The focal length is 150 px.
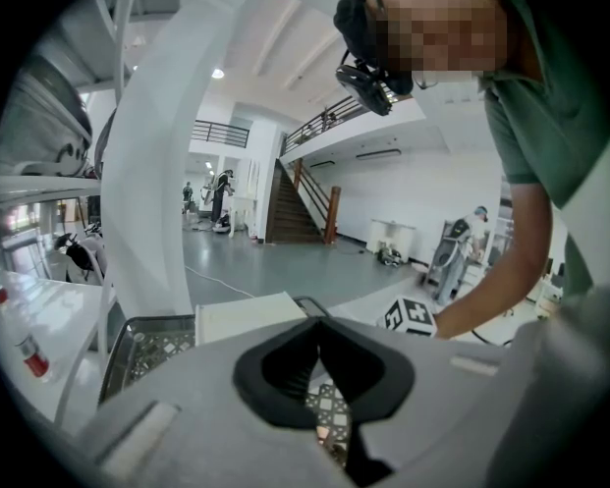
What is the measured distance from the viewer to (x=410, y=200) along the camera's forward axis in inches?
111.50

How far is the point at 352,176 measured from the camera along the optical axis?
13.349ft

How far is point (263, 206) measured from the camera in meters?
2.357

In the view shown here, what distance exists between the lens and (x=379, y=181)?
133.77 inches

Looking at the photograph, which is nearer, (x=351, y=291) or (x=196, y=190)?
(x=351, y=291)

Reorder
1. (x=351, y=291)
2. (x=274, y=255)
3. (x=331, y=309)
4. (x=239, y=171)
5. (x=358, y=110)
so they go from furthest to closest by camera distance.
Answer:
(x=239, y=171) > (x=358, y=110) > (x=274, y=255) > (x=351, y=291) > (x=331, y=309)

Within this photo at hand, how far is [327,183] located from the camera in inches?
190.53

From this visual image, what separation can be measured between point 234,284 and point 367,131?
3352mm

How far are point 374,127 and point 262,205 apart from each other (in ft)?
8.391

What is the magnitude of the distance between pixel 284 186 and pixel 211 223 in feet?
7.274

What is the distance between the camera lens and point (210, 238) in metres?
2.309

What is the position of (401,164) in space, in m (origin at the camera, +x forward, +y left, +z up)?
(2.917, -2.290, 1.923)

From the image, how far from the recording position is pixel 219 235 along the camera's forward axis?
2.577 meters

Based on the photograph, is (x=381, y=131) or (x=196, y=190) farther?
(x=196, y=190)

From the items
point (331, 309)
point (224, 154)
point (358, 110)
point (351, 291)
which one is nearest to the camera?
point (331, 309)

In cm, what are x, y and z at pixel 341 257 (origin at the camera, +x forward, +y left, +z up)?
(244.3, -61.3, -23.2)

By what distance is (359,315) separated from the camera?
3.482ft

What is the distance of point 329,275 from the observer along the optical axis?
1.700 metres

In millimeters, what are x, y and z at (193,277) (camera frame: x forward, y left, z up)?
(1136, 1002, -296)

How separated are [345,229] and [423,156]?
2.799 metres

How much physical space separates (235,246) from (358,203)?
3.350 metres

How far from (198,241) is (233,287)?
1.474 meters
